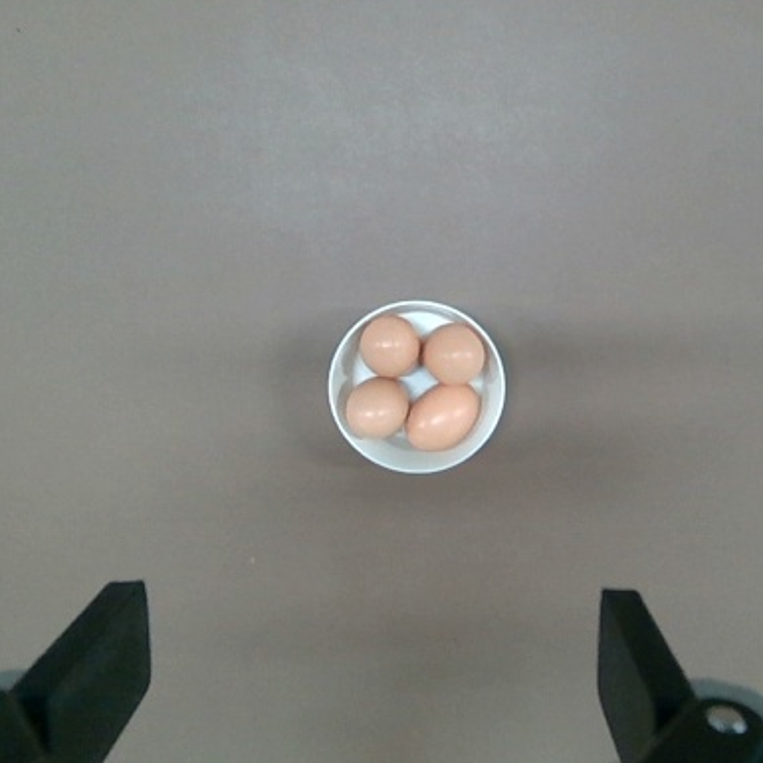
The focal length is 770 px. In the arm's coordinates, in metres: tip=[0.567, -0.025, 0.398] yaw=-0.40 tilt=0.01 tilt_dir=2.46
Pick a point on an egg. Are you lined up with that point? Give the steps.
Egg: at (446, 411)
Going straight down, the gripper lands at: (416, 354)
Error right in the image: about 0.020 m
Error up in the image: about -0.038 m
Image right, in the arm's axes = (cos(yaw), sin(yaw)) = (cos(-0.40), sin(-0.40)) = (0.921, -0.389)
Image up, in the arm's axes = (-sin(yaw), cos(yaw)) = (0.389, 0.921)
Move = error right * image right + error up * image up = 0.020 * (0.921, -0.389) + (-0.038) * (0.389, 0.921) = (0.004, -0.043) m
Goal = tip + move = (0.567, -0.025) + (0.004, -0.043) = (0.571, -0.068) m
Length of the move = sqrt(0.004^2 + (-0.043)^2) = 0.043 m
Lined up (within 0.02 m)? 0.043 >= 0.02, so no
